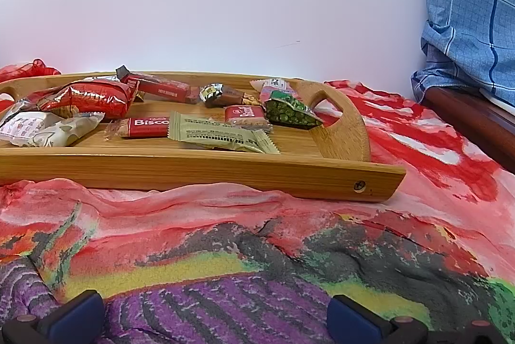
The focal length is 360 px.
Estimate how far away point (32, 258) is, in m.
0.172
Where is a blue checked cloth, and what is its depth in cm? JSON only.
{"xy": [487, 41], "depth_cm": 47.8}
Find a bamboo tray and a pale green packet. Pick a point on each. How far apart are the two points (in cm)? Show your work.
Bamboo tray: pixel (322, 162), depth: about 20.7 cm
Pale green packet: pixel (194, 130), depth: about 24.3 cm
Offset across the image: about 8.3 cm
Depth offset = 24.3 - 20.7 = 3.6 cm
Straight-line distance = sqrt(offset across the image^2 + depth offset^2) = sqrt(8.3^2 + 3.6^2) = 9.0 cm
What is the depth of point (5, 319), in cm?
13.5
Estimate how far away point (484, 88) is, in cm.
50.4
